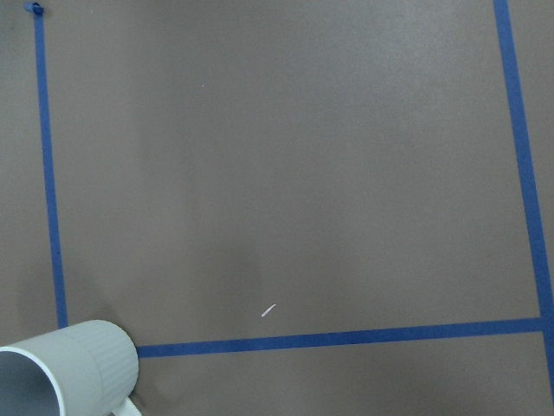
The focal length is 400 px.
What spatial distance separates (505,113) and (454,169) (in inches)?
2.16

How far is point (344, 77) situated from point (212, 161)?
0.419 ft

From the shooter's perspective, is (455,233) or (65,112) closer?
(455,233)

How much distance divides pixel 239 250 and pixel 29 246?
0.651 ft

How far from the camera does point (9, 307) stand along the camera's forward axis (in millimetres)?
367

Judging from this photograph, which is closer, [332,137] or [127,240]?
[332,137]

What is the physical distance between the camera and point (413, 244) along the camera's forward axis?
30.4 cm

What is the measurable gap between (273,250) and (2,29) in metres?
0.338

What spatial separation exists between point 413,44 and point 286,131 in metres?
0.118

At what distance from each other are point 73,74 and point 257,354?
29.7 cm

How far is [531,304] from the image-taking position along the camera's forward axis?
28.8 centimetres

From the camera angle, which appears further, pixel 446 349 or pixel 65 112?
pixel 65 112

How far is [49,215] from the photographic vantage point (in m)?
0.363

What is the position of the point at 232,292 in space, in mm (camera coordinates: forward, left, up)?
(329, 37, -70)

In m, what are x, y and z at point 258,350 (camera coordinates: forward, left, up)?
(0.322, 0.016, -0.116)

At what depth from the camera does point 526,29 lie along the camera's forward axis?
0.974 feet

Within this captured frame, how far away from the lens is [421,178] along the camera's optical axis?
0.306 m

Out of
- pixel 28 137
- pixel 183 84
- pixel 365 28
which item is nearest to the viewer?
pixel 365 28

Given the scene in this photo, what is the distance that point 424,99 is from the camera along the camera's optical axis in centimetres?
30.8

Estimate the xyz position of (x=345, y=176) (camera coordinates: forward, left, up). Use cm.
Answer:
(31.6, -5.3, 2.4)

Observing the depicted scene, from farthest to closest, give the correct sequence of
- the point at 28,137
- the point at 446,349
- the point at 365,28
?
the point at 28,137 → the point at 365,28 → the point at 446,349

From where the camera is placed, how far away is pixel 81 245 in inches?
14.01

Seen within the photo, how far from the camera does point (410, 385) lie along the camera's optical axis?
11.81 inches
